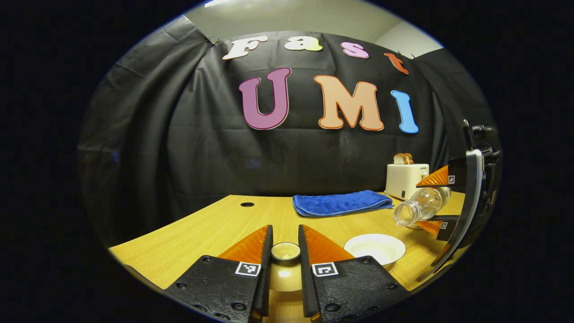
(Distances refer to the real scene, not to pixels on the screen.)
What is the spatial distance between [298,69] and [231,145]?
54.9 cm

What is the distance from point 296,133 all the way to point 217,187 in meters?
0.463

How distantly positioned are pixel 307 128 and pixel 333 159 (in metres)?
0.191

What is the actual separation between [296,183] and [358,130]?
0.393m

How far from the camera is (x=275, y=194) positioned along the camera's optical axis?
0.641 metres

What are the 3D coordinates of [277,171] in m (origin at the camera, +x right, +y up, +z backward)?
(-0.039, -0.036, -0.627)

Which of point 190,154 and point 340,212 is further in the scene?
point 190,154

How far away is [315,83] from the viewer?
0.568 metres

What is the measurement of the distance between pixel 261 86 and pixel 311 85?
0.235 m

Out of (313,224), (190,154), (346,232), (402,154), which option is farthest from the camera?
(190,154)

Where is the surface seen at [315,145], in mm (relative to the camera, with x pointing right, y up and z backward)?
(125, 91, -598)

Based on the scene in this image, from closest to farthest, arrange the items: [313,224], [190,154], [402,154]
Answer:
[313,224] < [402,154] < [190,154]

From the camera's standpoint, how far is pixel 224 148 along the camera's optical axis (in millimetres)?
620

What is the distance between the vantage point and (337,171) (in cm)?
60.5

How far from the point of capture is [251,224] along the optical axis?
32.5 centimetres

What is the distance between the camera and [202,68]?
527 mm

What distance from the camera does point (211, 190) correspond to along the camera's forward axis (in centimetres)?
61.6

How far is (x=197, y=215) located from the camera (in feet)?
1.098

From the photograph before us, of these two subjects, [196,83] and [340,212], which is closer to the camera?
[340,212]

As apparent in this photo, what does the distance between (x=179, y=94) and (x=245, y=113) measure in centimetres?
37.7

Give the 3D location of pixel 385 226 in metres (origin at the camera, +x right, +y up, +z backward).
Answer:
(0.243, -0.175, -0.258)

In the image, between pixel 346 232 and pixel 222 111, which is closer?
pixel 346 232

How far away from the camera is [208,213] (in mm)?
367
